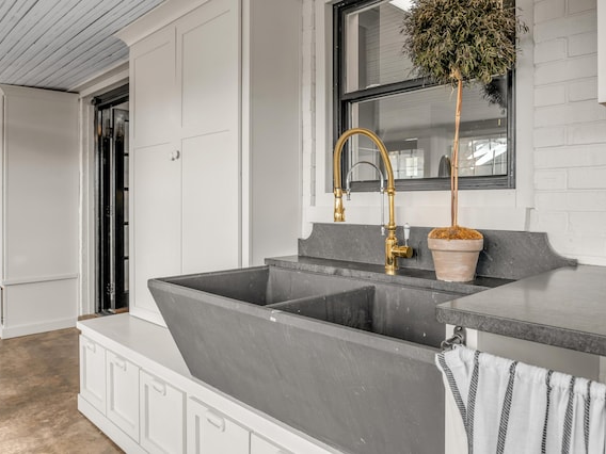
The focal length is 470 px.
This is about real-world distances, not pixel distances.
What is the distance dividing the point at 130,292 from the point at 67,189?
2.31 m

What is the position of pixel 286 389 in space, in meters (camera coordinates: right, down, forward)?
(-0.05, 0.48, 1.40)

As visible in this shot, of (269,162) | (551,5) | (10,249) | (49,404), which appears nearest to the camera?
(551,5)

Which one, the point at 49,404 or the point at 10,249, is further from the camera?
the point at 10,249

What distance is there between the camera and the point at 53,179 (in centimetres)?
485

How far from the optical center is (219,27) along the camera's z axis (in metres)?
2.41

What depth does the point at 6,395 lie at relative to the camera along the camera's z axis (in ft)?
10.5

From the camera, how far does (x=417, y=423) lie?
1063 mm

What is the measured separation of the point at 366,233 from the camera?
7.10 ft

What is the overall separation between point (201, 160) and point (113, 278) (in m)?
2.99

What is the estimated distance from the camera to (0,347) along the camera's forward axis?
4301 millimetres

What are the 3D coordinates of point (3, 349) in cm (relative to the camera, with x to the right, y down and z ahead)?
(-267, 109, 427)

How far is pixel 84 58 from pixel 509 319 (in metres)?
3.89

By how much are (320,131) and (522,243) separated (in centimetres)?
117

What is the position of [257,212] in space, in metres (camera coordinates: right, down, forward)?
(-0.22, -0.07, 2.31)

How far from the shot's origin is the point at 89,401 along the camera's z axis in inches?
110

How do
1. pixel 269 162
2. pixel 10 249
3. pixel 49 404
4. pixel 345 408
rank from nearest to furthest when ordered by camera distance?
pixel 345 408 → pixel 269 162 → pixel 49 404 → pixel 10 249

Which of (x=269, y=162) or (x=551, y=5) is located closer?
(x=551, y=5)

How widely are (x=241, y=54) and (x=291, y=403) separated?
164 cm

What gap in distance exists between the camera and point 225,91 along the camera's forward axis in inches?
93.6

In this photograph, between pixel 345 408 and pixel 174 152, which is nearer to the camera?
pixel 345 408

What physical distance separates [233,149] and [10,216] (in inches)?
132

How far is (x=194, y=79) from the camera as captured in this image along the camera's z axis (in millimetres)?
2585
